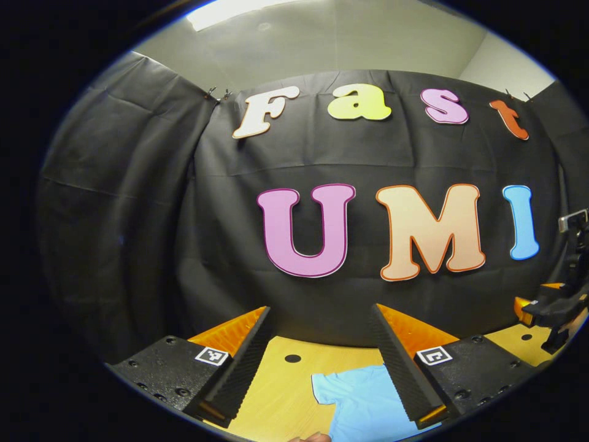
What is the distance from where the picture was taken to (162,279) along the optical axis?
62.2cm

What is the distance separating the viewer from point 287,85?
734 millimetres

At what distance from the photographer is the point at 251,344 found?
0.093 m

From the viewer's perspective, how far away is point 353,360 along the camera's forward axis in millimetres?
448

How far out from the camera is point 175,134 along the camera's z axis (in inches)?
26.66

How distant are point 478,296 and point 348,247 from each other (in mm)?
452

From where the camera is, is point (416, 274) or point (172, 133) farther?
point (172, 133)

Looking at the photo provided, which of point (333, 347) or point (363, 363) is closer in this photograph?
point (363, 363)

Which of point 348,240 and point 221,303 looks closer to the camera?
point 348,240

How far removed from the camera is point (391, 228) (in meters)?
0.472

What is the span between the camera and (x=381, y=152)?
1.759 ft

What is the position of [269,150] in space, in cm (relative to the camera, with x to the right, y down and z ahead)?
(-9.6, -28.5, 66.2)

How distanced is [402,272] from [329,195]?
1.020ft

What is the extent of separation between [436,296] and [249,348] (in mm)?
539

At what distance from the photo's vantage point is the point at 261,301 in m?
0.613

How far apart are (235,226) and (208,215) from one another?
5.43 inches

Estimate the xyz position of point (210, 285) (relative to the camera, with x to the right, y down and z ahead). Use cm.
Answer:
(-33.6, 27.6, 67.7)
